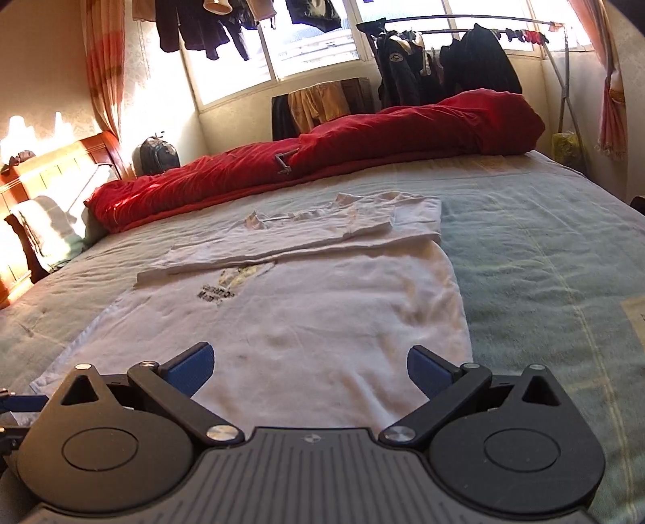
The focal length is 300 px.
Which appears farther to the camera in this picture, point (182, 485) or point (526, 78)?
point (526, 78)

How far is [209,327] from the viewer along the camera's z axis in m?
0.28

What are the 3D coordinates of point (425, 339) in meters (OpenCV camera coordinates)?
(0.081, 0.045, 0.202)

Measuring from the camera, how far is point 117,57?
1167 mm

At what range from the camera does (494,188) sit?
1.450 feet

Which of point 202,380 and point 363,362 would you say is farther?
point 363,362

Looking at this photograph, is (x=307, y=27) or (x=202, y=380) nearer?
(x=202, y=380)

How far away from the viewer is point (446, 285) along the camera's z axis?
23.9 centimetres

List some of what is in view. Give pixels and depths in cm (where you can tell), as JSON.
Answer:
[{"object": "wooden headboard", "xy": [52, 161]}, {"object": "backpack", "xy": [157, 155], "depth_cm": 173.6}, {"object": "grey-green cover", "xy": [544, 274], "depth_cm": 22.3}]

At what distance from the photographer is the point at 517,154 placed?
0.62 metres

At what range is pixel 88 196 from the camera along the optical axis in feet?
3.69

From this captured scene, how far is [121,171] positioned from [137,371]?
1908mm

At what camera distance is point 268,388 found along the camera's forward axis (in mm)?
198

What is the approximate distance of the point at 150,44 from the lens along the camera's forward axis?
5.419 ft

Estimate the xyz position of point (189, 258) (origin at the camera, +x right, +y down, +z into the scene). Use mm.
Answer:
(-190, -28, 438)

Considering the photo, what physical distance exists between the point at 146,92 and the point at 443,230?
241.9 centimetres

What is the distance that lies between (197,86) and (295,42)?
101.2 cm

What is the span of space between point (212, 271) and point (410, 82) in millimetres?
1379
